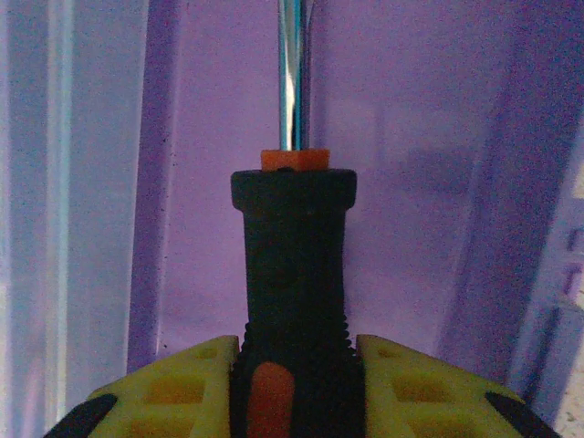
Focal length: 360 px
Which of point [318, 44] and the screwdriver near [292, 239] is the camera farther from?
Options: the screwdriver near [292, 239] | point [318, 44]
point [318, 44]
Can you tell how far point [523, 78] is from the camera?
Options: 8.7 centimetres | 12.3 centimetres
12.3 centimetres
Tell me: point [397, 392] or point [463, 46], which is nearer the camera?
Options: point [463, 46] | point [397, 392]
point [397, 392]
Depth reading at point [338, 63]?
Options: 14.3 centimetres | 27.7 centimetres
14.3 centimetres
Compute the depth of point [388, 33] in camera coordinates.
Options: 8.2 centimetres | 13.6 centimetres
13.6 centimetres
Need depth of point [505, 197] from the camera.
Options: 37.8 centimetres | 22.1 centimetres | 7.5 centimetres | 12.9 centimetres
12.9 centimetres
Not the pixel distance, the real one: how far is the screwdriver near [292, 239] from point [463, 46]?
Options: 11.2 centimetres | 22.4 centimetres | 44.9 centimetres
11.2 centimetres
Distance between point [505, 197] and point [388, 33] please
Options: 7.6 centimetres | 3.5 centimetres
7.6 centimetres
